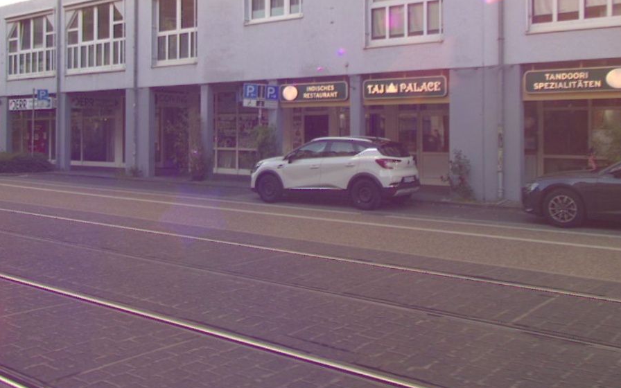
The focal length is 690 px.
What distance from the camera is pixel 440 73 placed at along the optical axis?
684 inches

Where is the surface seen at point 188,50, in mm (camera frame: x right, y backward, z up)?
(-3985, -22056, 4536)

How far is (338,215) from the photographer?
15.5m

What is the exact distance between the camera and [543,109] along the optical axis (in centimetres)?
1871

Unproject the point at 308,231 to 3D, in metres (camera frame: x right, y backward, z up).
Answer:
(-0.05, -11.70, -0.60)

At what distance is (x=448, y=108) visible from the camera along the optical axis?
20233mm

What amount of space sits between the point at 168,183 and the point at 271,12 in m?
6.34

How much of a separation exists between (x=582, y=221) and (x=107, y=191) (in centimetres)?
1325

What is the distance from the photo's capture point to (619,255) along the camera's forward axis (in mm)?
10187

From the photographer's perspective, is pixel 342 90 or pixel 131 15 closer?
pixel 342 90

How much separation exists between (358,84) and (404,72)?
136cm

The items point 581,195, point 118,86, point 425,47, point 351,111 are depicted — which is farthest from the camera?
point 118,86

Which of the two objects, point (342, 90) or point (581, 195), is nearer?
point (581, 195)

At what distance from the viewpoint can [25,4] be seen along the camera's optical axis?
27.3 meters

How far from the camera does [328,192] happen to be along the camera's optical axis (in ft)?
52.7

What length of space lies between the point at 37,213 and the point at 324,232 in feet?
17.1

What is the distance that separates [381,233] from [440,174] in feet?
30.1

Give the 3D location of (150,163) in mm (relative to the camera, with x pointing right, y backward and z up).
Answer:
(-5518, -23367, 987)

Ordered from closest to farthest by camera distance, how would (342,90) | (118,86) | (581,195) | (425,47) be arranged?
(581,195) → (425,47) → (342,90) → (118,86)

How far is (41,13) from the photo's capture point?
26.4 metres

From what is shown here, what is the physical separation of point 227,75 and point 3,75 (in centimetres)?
1322

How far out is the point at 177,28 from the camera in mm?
24828

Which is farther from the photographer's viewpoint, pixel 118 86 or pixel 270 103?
pixel 118 86
